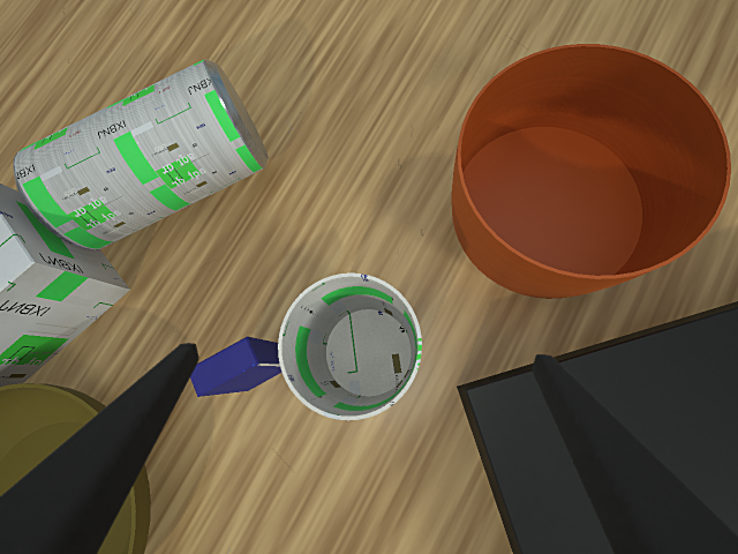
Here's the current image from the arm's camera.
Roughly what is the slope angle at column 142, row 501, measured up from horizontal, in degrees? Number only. 81
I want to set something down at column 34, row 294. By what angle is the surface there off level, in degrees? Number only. 90
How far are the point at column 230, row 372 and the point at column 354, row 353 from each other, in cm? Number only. 8
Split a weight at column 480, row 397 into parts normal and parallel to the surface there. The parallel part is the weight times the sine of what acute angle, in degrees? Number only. 0
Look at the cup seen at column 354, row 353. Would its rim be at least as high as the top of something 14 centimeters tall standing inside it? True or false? false
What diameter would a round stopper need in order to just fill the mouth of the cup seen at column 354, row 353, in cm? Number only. 6
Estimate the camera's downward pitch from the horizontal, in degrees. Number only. 76
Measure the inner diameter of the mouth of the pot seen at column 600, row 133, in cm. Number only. 11
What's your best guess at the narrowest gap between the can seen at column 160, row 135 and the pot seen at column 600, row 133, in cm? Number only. 11
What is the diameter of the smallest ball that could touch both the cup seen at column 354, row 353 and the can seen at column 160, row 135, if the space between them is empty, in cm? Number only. 9
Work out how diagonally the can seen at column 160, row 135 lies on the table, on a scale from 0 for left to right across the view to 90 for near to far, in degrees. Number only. 25
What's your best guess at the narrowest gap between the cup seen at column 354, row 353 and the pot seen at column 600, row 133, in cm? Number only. 5
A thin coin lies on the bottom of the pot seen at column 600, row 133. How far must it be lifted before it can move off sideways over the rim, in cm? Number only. 6
